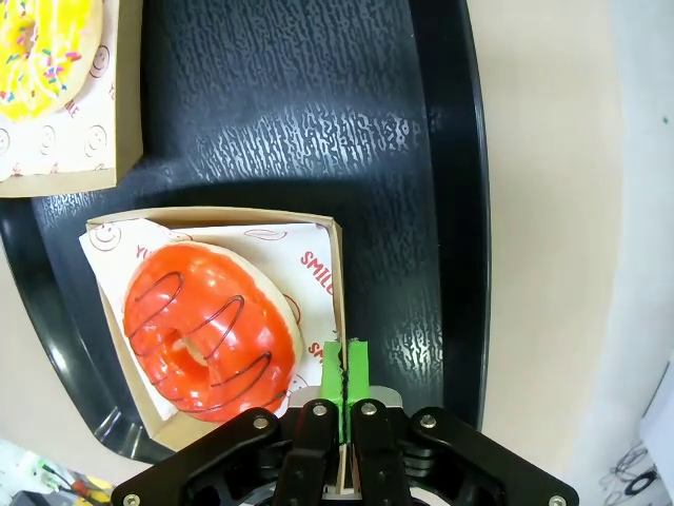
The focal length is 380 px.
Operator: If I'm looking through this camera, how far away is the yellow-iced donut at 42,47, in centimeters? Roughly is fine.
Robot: 12
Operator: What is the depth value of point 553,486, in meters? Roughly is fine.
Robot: 0.06
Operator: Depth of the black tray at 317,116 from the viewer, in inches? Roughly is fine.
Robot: 6
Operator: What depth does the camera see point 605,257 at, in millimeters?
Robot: 167
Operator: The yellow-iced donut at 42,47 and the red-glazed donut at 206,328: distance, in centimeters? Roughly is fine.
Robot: 16
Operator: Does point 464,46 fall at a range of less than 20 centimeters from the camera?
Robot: yep
